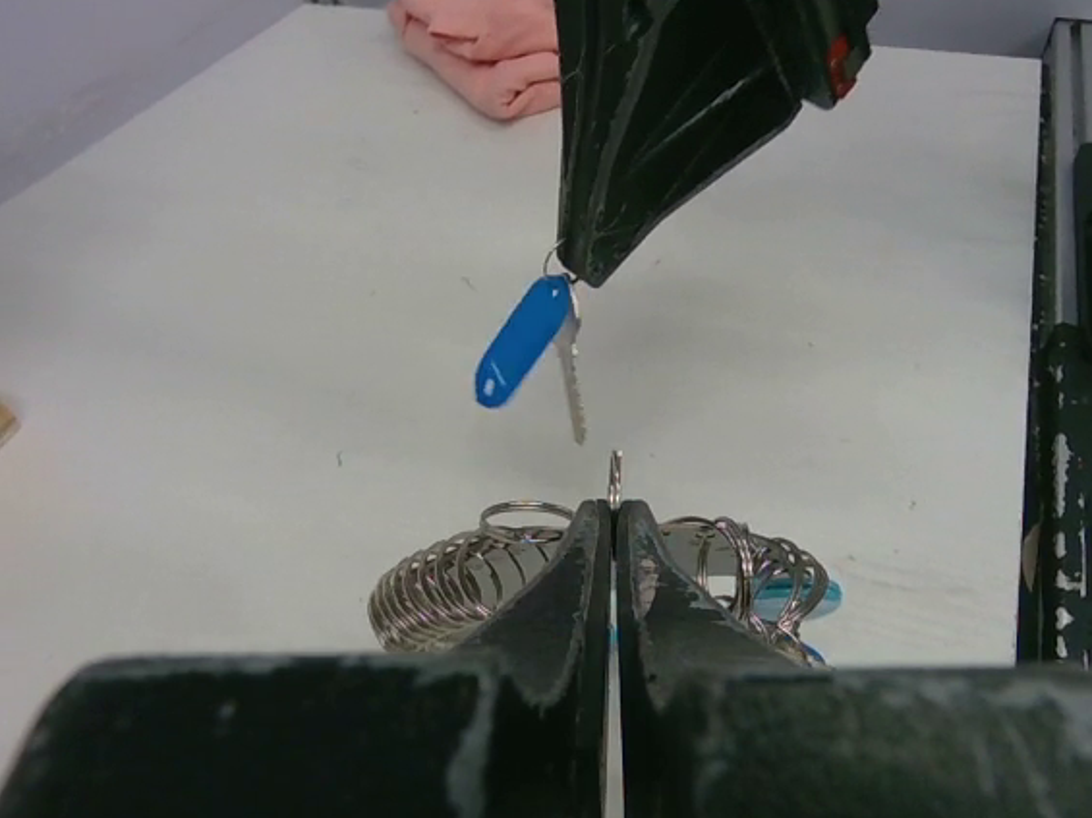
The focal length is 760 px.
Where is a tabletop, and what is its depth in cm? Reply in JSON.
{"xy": [230, 343], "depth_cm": 42.8}
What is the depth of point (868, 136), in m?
0.522
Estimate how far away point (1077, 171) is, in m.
0.465
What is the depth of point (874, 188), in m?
0.481
